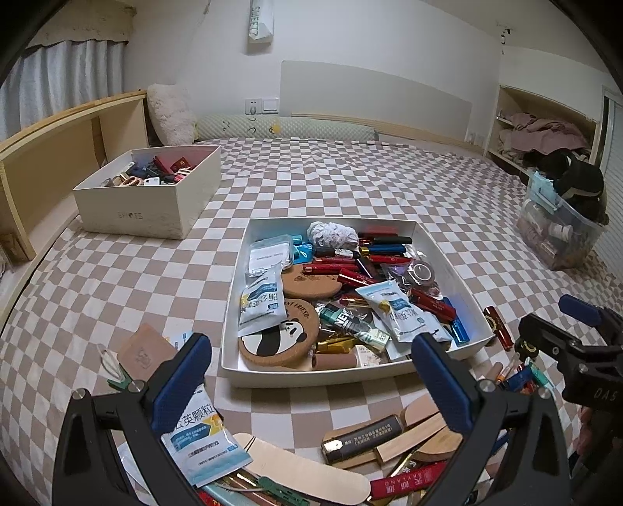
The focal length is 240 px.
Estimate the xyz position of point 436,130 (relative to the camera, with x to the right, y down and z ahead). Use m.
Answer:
(0.769, -0.830, 1.133)

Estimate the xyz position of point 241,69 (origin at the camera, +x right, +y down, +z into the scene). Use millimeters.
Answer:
(-334, -967, 838)

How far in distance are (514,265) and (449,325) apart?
1.070 feet

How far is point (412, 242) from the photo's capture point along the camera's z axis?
0.427 m

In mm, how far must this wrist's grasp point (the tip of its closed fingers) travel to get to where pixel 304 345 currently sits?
110

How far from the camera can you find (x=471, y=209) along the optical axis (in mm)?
601

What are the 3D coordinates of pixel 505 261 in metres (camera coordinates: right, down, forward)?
(0.458, -0.013, 0.421)

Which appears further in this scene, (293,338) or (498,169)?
(498,169)

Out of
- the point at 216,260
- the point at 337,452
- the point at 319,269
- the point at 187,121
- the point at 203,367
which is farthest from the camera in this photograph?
the point at 187,121

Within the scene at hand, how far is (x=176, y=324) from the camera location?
26.9 centimetres

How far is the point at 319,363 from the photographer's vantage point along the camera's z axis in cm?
21.6

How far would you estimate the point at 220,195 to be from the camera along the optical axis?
55.4cm

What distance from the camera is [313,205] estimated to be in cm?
53.0

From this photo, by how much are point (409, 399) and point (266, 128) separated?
1.129 metres

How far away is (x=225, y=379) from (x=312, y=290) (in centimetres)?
15.0

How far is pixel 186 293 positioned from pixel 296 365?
0.640ft

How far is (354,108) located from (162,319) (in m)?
1.266

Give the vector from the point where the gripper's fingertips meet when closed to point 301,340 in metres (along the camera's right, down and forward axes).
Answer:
(-0.008, 0.040, 0.106)

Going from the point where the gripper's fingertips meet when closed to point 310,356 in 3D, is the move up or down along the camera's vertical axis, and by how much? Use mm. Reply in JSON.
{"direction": "down", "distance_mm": 57}

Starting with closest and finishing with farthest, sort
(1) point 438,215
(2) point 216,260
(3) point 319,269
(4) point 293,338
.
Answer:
(4) point 293,338 < (3) point 319,269 < (2) point 216,260 < (1) point 438,215

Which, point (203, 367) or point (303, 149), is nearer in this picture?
point (203, 367)

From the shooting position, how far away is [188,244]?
0.403m

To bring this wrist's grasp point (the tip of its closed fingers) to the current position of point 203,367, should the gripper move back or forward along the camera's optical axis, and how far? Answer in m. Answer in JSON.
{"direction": "back", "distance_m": 0.036}

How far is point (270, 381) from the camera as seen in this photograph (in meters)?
0.208

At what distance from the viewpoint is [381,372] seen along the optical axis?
0.218m

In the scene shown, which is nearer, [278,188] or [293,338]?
[293,338]

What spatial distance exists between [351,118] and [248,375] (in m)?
1.280
